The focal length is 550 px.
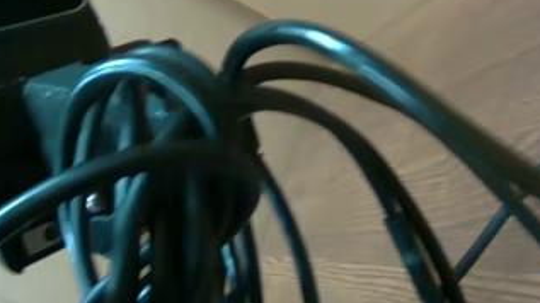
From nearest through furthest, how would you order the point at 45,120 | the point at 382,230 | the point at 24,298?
1. the point at 45,120
2. the point at 382,230
3. the point at 24,298

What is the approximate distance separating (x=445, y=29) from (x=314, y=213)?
1.005ft

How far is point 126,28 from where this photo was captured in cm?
96.6

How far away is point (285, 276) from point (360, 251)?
199 millimetres

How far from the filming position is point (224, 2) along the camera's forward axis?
1017mm

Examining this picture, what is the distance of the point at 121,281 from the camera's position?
10.9 cm

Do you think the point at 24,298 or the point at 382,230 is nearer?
the point at 382,230

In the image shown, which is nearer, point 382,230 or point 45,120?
point 45,120

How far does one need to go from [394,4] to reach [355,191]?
28.6cm

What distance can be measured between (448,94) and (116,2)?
617mm

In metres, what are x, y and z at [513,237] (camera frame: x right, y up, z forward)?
(0.182, -0.065, 0.425)

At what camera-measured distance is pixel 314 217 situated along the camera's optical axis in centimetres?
80.4

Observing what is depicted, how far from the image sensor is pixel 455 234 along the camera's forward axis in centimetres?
49.0

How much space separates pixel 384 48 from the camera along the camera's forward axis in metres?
0.839

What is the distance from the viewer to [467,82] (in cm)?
58.1

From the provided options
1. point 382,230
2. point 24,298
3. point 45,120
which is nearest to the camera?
point 45,120

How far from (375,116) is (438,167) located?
0.206 meters

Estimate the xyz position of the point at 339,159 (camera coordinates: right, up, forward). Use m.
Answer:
(0.099, -0.012, 0.810)

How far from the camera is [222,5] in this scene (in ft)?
3.334

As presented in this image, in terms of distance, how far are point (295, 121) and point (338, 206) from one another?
342 millimetres

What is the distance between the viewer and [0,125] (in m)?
0.180

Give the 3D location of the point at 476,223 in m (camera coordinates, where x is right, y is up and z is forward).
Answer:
(0.171, -0.061, 0.472)
